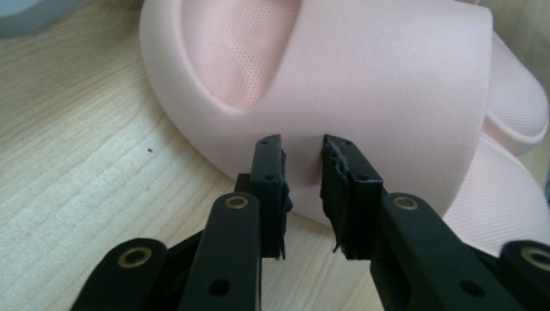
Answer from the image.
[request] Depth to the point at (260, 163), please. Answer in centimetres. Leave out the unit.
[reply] 8.3
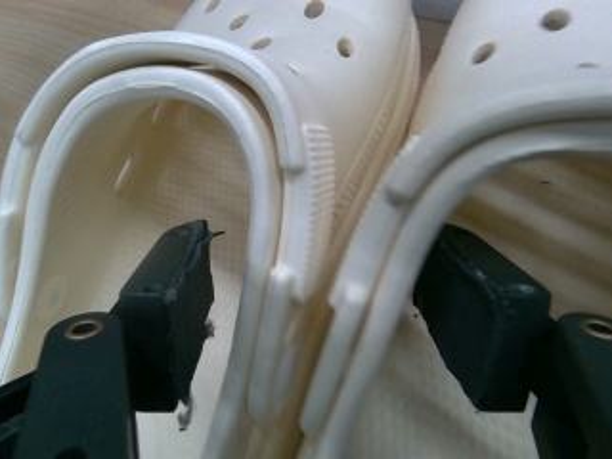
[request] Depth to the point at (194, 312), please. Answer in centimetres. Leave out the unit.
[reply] 8.0
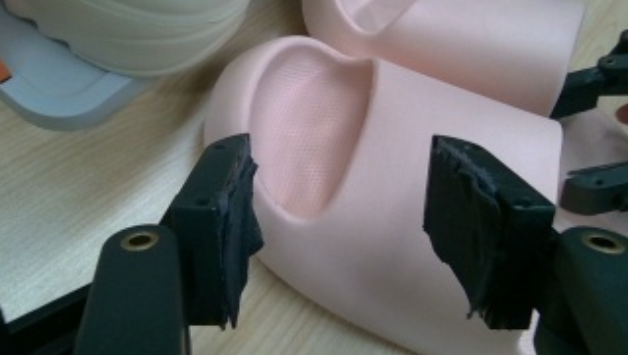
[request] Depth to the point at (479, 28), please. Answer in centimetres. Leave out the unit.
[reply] 20.0
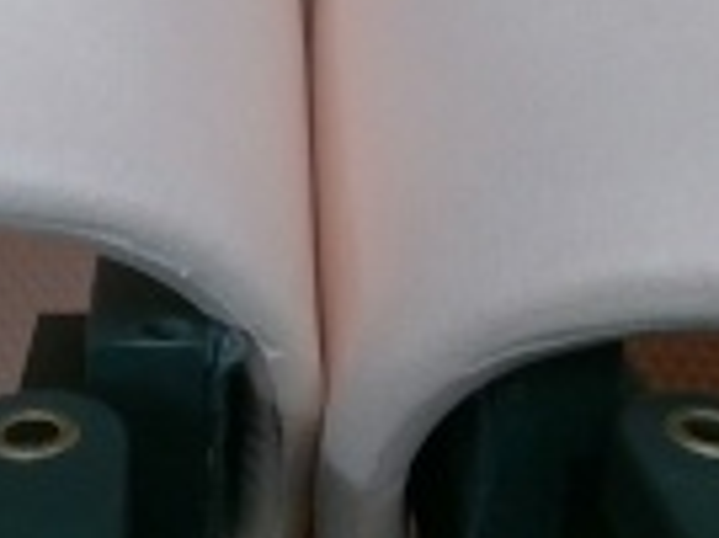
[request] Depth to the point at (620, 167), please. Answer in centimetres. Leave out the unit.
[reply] 8.2
